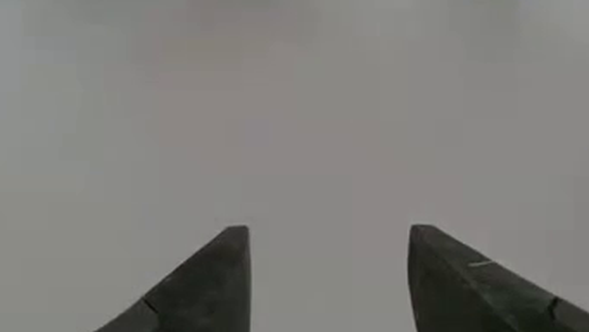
1. what depth is the spot at column 360, row 116 at
Reply in plain English.
Approximately 31.3 cm.
2. In this picture, how far from the camera is the spot at column 496, row 154? Reply in plain English.
29.6 cm, roughly.
3. Tell me the distance from the camera to the spot at column 253, row 213. Reply in plain English.
27.2 cm.
4. Please report how much more distance separates the camera from the spot at column 527, row 26 than from the spot at column 550, row 305. Reply in plain English.
29.0 cm farther.
5. How far away does the spot at column 7, row 85 sit from the point where this was shot? Reply in plain English.
Somewhere near 32.8 cm.
6. Say the depth of the spot at column 75, row 51. Reply in plain English.
It's roughly 34.8 cm from the lens.
7. Length of the straight line joining the spot at column 496, row 154 and the spot at column 75, row 51? Reply in plain English.
Around 25.8 cm, point to point.
